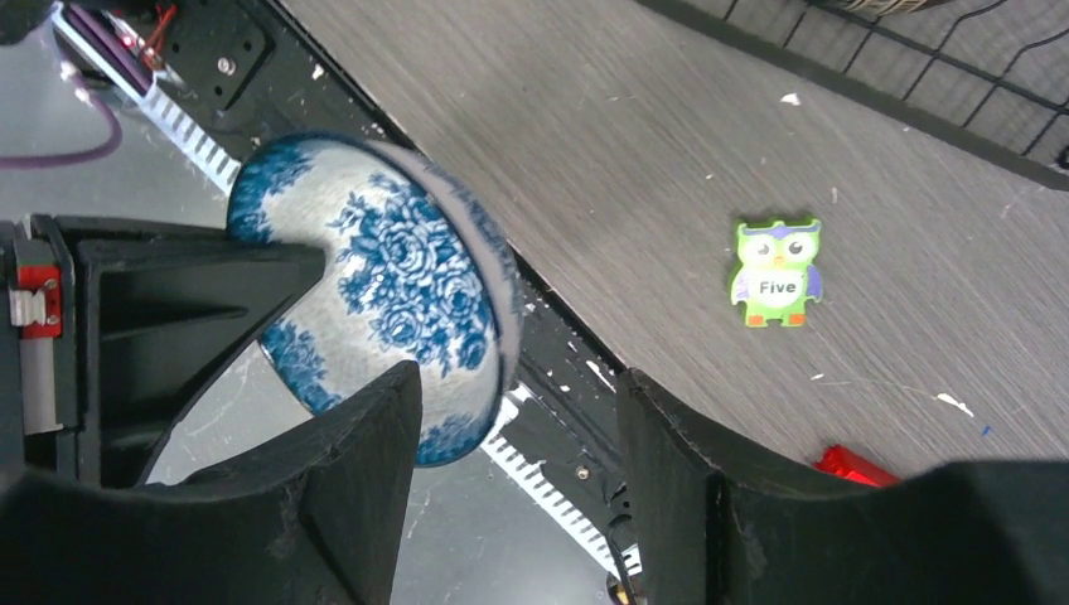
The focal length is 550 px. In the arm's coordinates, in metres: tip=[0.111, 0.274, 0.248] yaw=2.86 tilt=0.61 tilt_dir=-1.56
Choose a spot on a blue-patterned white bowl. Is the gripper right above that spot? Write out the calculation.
Blue-patterned white bowl: at (414, 299)
Spot straight below the gripper: (590, 235)
Offset right in the image ~ -0.055 m
Offset up in the image ~ 0.002 m
Image right, in the arm's axes = (cos(yaw), sin(yaw)) = (cos(2.86), sin(2.86)) = (-0.961, 0.278)
Image up, in the arm's axes = (-sin(yaw), cos(yaw)) = (-0.278, -0.961)
Move = offset right * image right + offset up * image up = -0.055 * (-0.961, 0.278) + 0.002 * (-0.278, -0.961) = (0.052, -0.017) m
Target = tip + move = (0.111, 0.274) + (0.052, -0.017) = (0.163, 0.257) m
Length of the move = sqrt(0.052**2 + (-0.017)**2) = 0.055 m
Lined up (within 0.02 m)? 0.055 >= 0.02, so no
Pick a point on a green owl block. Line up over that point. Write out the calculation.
Green owl block: at (777, 284)
Spot straight below the gripper: (590, 235)
Offset right in the image ~ 0.120 m
Offset up in the image ~ -0.025 m
Image right, in the arm's axes = (cos(yaw), sin(yaw)) = (cos(2.86), sin(2.86)) = (-0.961, 0.278)
Image up, in the arm's axes = (-sin(yaw), cos(yaw)) = (-0.278, -0.961)
Move = offset right * image right + offset up * image up = 0.120 * (-0.961, 0.278) + (-0.025) * (-0.278, -0.961) = (-0.108, 0.057) m
Target = tip + move = (0.111, 0.274) + (-0.108, 0.057) = (0.003, 0.331) m
Length of the move = sqrt((-0.108)**2 + 0.057**2) = 0.122 m
Lined up to begin with (within 0.02 m)? 0.122 >= 0.02, so no
